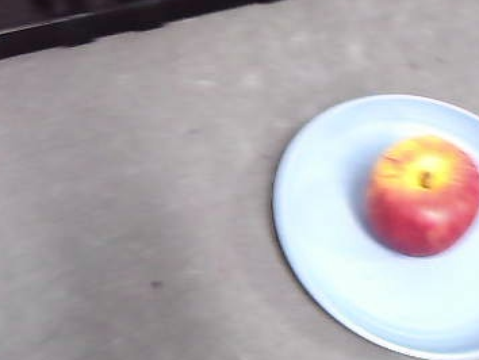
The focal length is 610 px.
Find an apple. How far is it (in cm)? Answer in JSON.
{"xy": [424, 198], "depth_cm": 37.8}
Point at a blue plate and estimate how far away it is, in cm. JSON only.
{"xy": [478, 299], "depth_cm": 40.6}
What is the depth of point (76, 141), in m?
0.417
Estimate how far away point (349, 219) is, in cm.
41.8
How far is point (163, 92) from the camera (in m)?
0.445
